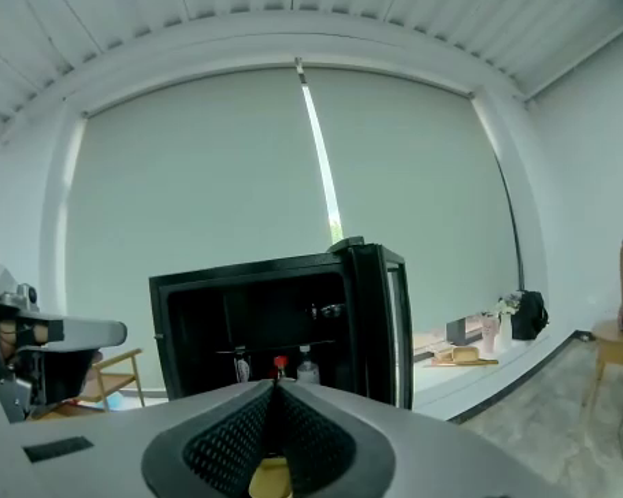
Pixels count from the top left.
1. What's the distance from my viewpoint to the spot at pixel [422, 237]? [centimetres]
130
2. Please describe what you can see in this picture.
Your gripper is facing an open black mini fridge with bottles inside, in a white room with large pale blinds, a wooden chair on the left and some items on a ledge to the right.
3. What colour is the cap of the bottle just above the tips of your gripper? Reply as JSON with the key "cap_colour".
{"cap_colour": "red"}
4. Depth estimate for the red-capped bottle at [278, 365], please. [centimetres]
41
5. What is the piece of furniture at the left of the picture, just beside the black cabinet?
It is a wooden chair with armrests.
